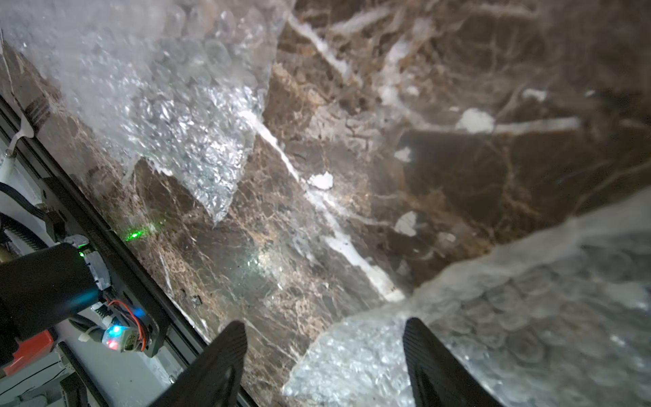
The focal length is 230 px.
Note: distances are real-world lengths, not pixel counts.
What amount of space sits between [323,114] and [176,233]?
14.1 cm

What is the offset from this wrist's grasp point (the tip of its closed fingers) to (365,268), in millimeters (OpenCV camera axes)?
(18, -23, 8)

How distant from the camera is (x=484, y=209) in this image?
0.076 meters

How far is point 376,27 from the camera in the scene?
0.249 ft

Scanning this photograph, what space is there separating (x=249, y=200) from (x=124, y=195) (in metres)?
0.137

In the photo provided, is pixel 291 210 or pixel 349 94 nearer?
pixel 349 94

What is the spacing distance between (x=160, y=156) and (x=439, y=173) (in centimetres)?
16.2

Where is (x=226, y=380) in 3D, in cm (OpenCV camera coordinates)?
(-3.5, 5.9, 8.1)

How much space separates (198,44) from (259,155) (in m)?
0.057

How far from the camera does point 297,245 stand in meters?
0.117

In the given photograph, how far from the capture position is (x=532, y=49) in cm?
6.1

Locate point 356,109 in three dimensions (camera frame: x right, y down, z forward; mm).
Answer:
(12, -32, 86)

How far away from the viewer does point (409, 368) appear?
0.092 meters

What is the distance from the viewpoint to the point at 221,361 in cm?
7.4

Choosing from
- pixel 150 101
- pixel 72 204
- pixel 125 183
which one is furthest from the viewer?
pixel 72 204

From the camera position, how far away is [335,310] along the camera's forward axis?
0.118 metres

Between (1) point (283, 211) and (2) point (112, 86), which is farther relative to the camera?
(2) point (112, 86)

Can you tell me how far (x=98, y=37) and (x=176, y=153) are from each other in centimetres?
8.5

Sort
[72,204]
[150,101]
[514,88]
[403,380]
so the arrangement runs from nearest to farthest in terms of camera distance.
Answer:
[514,88]
[403,380]
[150,101]
[72,204]

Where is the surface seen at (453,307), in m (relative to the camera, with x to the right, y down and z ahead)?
(0.051, 0.039, 0.090)

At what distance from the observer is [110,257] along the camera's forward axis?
0.212 m

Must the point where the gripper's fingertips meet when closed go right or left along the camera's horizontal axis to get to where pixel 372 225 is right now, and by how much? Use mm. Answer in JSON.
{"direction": "right", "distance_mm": 20}

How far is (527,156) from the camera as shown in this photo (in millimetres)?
68

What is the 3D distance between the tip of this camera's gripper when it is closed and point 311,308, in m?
0.031

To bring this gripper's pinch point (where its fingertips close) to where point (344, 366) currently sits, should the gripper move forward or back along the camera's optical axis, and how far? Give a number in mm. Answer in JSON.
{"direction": "forward", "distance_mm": 31}

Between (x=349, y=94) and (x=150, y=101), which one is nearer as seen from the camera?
(x=349, y=94)

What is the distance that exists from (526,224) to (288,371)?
15.3 cm
